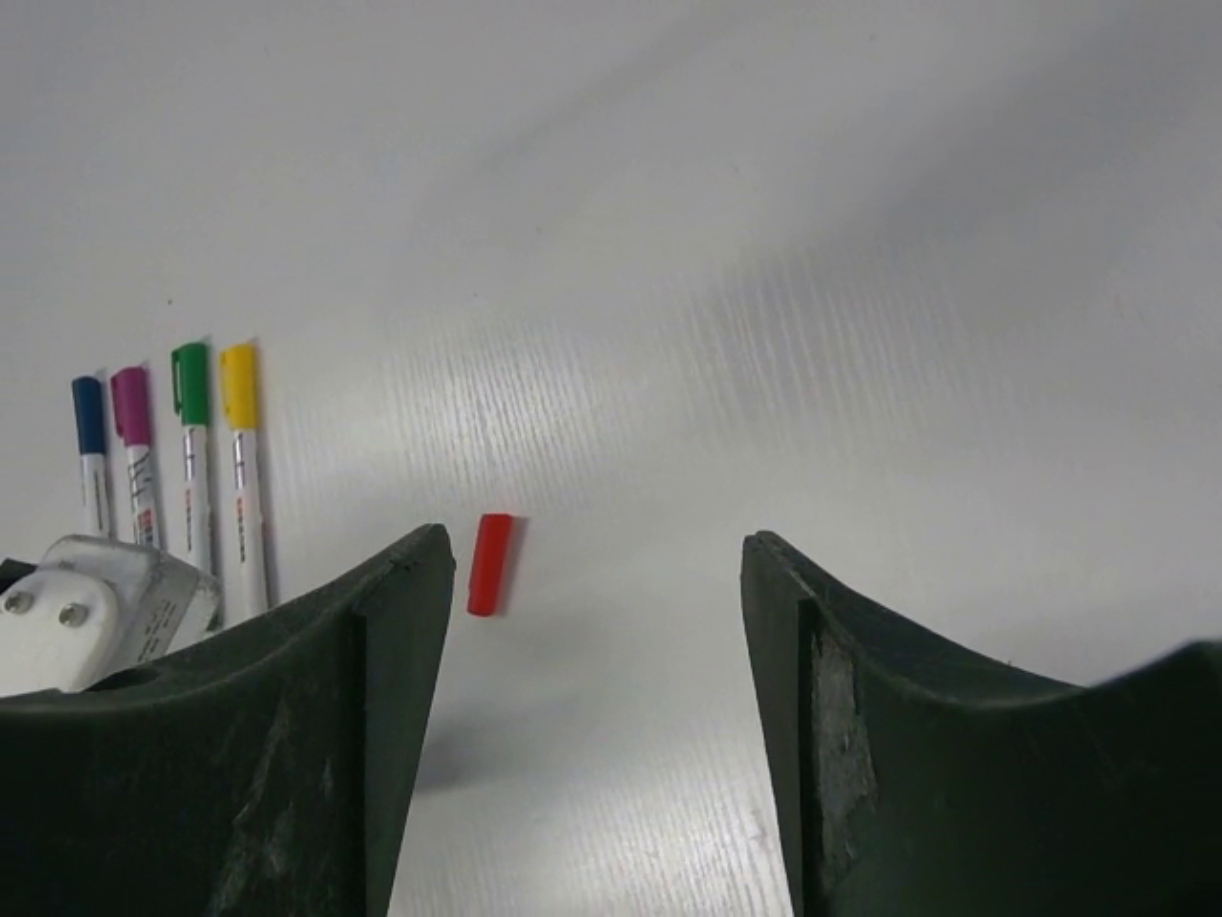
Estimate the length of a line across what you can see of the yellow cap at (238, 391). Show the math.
Real span: about 4.0 cm
Endpoints: (237, 346), (240, 428)
Apparent span = sqrt((240 - 237)^2 + (428 - 346)^2) = 82 px
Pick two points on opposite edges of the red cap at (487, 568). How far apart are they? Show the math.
Real span: about 4.1 cm
Endpoints: (479, 616), (497, 514)
Apparent span = sqrt((497 - 479)^2 + (616 - 514)^2) = 104 px
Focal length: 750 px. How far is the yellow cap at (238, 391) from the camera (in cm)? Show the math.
Depth = focal length * real span / apparent span = 750 * 4.0 / 82 = 36.6 cm
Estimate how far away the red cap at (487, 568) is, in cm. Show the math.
Depth = focal length * real span / apparent span = 750 * 4.1 / 104 = 29.6 cm
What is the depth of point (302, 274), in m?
0.352
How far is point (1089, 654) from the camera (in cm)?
22.7
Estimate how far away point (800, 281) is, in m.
0.266
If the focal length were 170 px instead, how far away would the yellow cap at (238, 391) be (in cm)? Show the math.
Depth = focal length * real span / apparent span = 170 * 4.0 / 82 = 8.3 cm
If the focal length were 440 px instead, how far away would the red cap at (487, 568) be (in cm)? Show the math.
Depth = focal length * real span / apparent span = 440 * 4.1 / 104 = 17.3 cm
